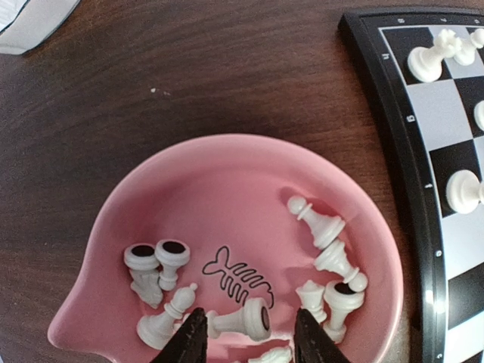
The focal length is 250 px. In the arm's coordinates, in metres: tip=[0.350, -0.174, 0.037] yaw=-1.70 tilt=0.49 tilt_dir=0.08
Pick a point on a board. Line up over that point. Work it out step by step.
Board: at (431, 136)
Where the gripper would land: (251, 320)
Error right in the image ≈ 0.083 m
Error up in the image ≈ 0.077 m
Image right, in the arm's axes = (cos(yaw), sin(yaw)) = (cos(-1.70), sin(-1.70)) = (-0.129, -0.992)
Image up, in the arm's axes = (-sin(yaw), cos(yaw)) = (0.992, -0.129)
Move = error right × image right + error up × image up = 0.083 × (-0.129, -0.992) + 0.077 × (0.992, -0.129) = (0.066, -0.092) m
Goal = tip + move = (0.350, -0.174) + (0.066, -0.092) = (0.416, -0.266) m
Distance to move = √(0.066² + (-0.092)²) = 0.113 m
Lined up already (within 0.02 m)? 0.113 ≥ 0.02, so no
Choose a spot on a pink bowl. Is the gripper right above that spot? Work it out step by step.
Pink bowl: at (212, 193)
Where the gripper would land: (251, 320)
Error right in the image ≈ -0.020 m
Error up in the image ≈ 0.051 m
Image right, in the arm's axes = (cos(yaw), sin(yaw)) = (cos(-1.70), sin(-1.70)) = (-0.129, -0.992)
Image up, in the arm's axes = (-sin(yaw), cos(yaw)) = (0.992, -0.129)
Move = error right × image right + error up × image up = -0.020 × (-0.129, -0.992) + 0.051 × (0.992, -0.129) = (0.053, 0.013) m
Goal = tip + move = (0.350, -0.174) + (0.053, 0.013) = (0.403, -0.161) m
Distance to move = √(0.053² + 0.013²) = 0.055 m
Lined up (within 0.02 m)? 0.055 ≥ 0.02, so no
